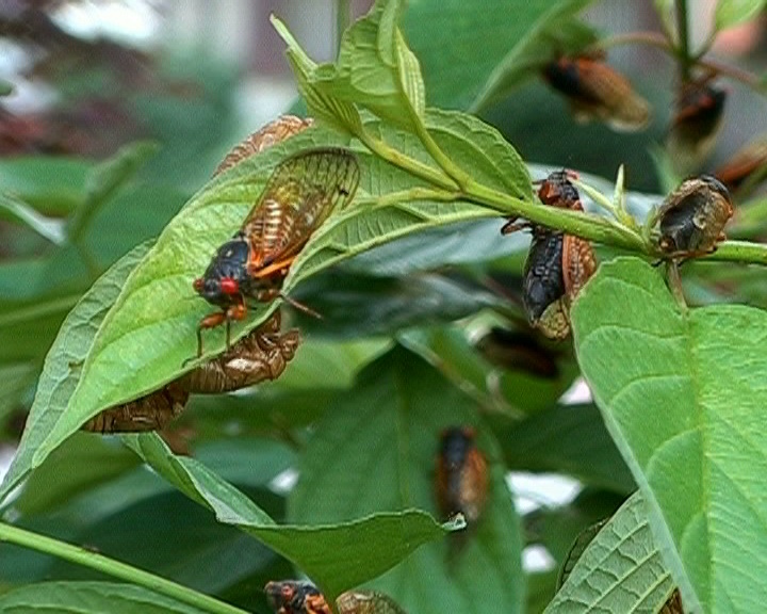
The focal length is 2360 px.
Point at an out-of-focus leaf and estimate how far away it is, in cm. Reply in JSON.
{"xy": [299, 542], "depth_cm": 42.1}
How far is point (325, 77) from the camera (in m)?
0.400
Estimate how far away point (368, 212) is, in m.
0.413
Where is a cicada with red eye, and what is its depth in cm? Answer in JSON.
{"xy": [275, 232], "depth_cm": 41.2}
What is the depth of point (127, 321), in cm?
39.1
